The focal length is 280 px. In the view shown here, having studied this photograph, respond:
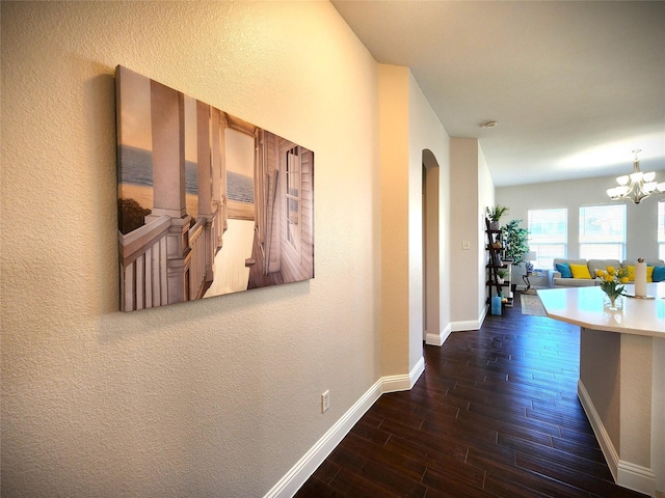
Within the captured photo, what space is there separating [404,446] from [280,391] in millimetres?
976

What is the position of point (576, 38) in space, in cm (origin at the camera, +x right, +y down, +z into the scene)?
(177, -153, 204)

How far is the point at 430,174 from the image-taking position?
3.54 m

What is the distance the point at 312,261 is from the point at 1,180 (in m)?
1.13

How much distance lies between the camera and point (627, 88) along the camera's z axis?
2686 millimetres

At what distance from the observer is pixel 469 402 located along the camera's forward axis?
2.23 m

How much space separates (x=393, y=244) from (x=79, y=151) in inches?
79.3

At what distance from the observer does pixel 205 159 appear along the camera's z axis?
3.22 feet

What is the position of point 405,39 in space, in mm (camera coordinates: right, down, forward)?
(537, -1536, 2057)

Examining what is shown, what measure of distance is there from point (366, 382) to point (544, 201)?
749 cm

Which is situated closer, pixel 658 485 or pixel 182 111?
pixel 182 111

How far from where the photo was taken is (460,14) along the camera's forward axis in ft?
5.94

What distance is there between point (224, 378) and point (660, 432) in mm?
2098

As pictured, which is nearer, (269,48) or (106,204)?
(106,204)

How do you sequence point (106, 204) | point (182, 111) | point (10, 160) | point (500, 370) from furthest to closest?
1. point (500, 370)
2. point (182, 111)
3. point (106, 204)
4. point (10, 160)

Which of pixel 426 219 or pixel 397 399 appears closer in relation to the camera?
pixel 397 399

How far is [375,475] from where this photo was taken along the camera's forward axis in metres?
1.53

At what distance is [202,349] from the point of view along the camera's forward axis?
101 centimetres

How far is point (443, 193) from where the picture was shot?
11.9 feet

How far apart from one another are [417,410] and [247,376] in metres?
1.53

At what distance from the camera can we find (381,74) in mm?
2344

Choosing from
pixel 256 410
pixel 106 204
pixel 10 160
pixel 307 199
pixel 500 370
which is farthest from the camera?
pixel 500 370

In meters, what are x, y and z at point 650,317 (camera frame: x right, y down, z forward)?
(1.69, 0.37, 1.49)
